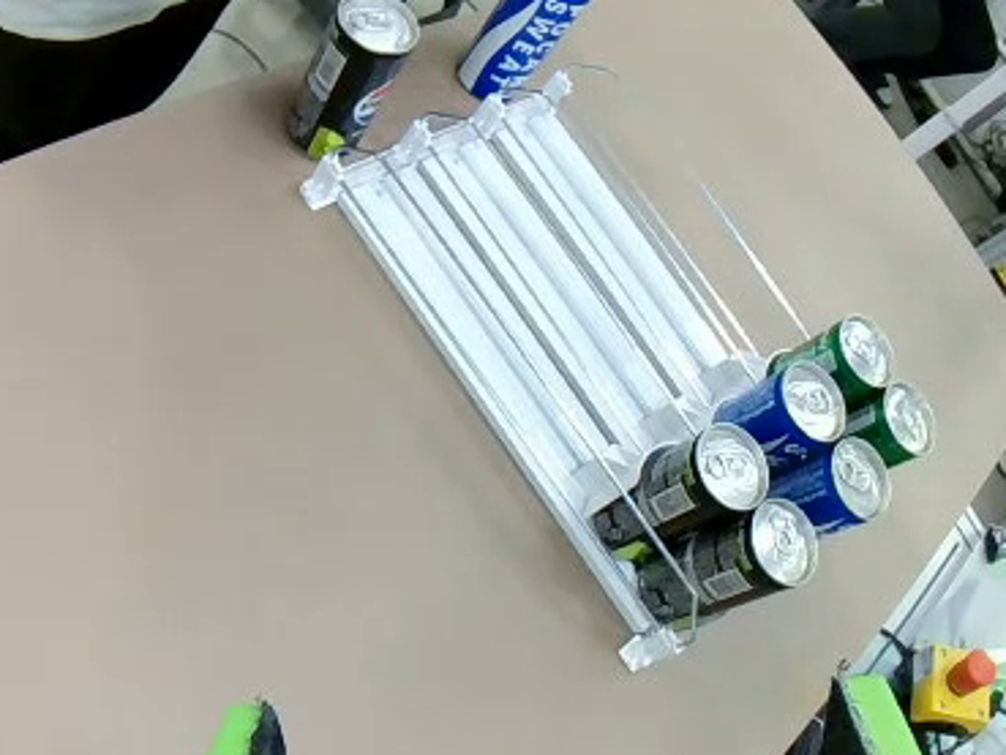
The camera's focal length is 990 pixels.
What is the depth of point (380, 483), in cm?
57.9
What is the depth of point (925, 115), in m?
2.837
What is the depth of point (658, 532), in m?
0.577
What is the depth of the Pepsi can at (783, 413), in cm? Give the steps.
Physical size ≈ 5.5 cm
Edge pixels: (763, 381), (813, 460)
Size in pixels = sqrt((813 - 763)^2 + (460 - 381)^2) = 93 px
Depth = focal length * physical size / size in pixels = 990 * 5.5 / 93 = 58.5 cm
